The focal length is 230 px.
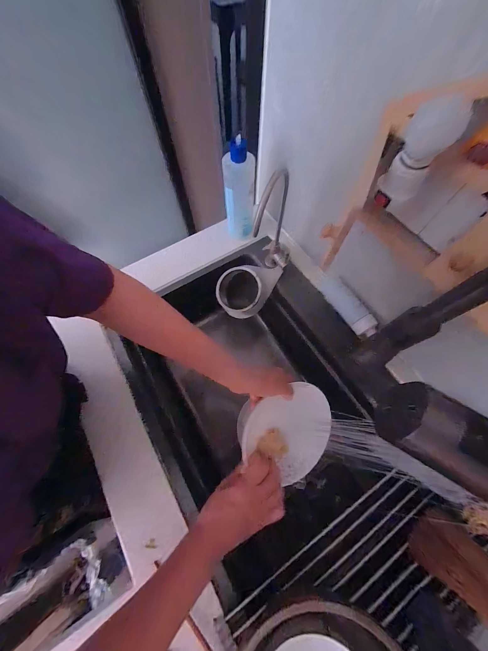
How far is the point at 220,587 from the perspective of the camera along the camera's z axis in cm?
33.9

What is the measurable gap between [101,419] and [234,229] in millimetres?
545

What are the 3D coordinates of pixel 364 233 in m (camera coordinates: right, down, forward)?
(0.209, -0.159, 0.399)

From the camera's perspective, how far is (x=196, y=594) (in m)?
0.272

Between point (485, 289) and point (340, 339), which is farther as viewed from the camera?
point (340, 339)

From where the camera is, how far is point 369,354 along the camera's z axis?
1.494ft

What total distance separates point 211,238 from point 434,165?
18.32 inches

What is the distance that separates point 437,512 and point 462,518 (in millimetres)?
28

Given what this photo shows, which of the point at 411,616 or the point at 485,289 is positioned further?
the point at 411,616

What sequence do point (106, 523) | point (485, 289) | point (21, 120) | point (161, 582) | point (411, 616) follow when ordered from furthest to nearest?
point (21, 120) → point (106, 523) → point (411, 616) → point (161, 582) → point (485, 289)

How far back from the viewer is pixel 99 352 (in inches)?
21.69

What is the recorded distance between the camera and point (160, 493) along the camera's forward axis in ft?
1.513

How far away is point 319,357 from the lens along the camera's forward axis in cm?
51.8

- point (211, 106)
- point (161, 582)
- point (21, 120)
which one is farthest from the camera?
point (211, 106)

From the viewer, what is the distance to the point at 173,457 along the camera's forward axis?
41.8cm

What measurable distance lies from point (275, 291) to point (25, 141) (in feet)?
3.232

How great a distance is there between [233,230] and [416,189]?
39.3 centimetres

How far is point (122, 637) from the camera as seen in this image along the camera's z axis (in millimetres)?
229

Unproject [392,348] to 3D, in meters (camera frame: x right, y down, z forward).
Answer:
(0.278, 0.043, 0.431)

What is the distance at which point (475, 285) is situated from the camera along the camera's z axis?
22.4cm

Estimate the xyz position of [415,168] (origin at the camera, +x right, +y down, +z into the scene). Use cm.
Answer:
(17.5, -15.9, 23.4)

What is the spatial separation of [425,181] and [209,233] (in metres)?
0.464

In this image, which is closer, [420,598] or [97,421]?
[420,598]
